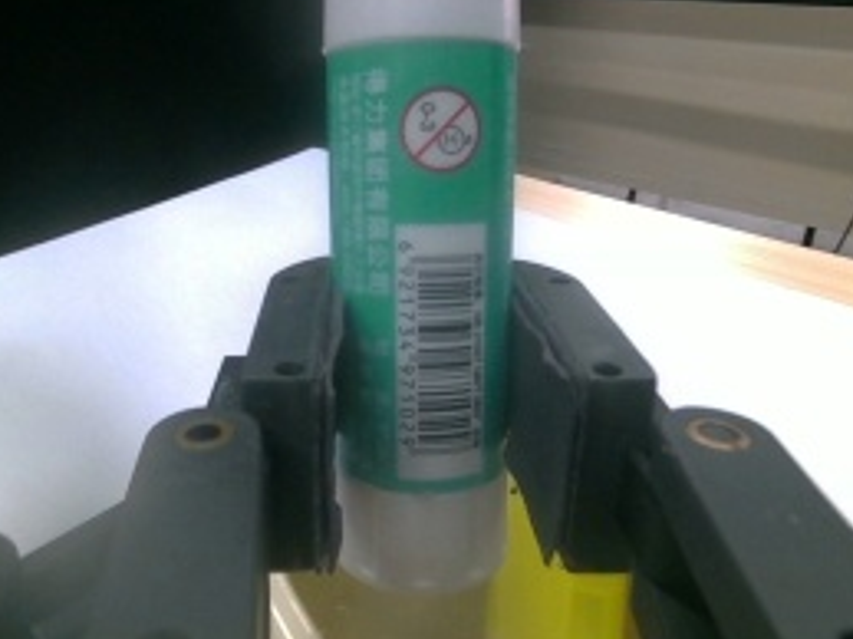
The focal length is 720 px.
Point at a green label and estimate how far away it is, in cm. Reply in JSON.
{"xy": [419, 90], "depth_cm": 8.4}
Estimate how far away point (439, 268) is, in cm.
8.8
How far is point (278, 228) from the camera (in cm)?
49.2
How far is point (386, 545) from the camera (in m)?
0.10
